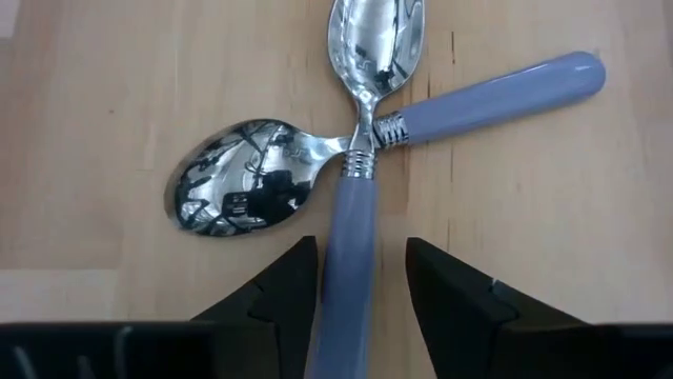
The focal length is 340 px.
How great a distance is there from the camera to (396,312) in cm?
11.0

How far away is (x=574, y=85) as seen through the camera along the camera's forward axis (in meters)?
0.124

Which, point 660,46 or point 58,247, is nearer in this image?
point 58,247

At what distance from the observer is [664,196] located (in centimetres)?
12.6

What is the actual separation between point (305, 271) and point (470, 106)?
0.269ft

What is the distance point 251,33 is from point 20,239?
10.1 cm

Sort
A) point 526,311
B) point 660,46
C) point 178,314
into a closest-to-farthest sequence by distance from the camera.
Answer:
point 526,311, point 178,314, point 660,46

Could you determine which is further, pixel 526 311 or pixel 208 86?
pixel 208 86

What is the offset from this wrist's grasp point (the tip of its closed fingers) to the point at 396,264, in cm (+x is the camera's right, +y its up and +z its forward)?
(1.0, -0.6, 0.4)

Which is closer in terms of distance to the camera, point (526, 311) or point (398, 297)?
point (526, 311)

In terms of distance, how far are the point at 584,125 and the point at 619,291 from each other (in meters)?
0.061

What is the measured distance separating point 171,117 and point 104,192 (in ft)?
0.106

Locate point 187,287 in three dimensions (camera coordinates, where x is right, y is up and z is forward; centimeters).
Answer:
(-4.6, -3.0, 10.6)

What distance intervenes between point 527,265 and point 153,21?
0.158m

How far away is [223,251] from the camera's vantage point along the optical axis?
109mm

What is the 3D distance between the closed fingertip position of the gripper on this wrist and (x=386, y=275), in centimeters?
1.2

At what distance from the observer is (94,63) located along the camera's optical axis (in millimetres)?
117

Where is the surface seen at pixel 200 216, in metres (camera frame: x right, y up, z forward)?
(-0.042, -0.008, 0.106)

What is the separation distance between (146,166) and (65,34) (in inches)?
2.24

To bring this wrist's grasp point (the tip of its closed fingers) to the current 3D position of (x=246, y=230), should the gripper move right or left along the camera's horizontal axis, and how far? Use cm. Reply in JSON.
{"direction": "left", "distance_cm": 3.8}

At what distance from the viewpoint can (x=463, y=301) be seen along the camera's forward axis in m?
0.071

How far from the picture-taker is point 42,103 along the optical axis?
113 mm

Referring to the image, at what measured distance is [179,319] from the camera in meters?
0.107

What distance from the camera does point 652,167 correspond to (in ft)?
0.419

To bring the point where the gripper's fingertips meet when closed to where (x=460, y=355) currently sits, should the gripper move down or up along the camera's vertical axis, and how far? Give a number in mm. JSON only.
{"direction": "down", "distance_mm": 17}

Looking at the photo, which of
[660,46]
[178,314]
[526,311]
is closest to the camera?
[526,311]

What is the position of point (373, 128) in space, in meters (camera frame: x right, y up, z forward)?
(0.013, 0.021, 0.114)
